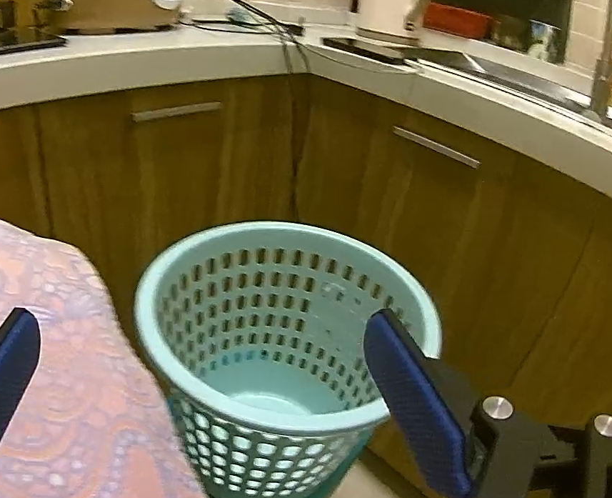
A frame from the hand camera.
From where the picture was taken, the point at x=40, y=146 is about 0.46 metres away.
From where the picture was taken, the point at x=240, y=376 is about 0.56 metres away.
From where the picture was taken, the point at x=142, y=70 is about 0.49 metres away.
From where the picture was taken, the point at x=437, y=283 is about 0.66 metres away.
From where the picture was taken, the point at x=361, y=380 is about 0.49 metres away.
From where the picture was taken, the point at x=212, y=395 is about 0.29 metres away.
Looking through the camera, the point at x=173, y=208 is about 0.66 metres away.
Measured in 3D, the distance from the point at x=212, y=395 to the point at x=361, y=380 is 0.25 metres.
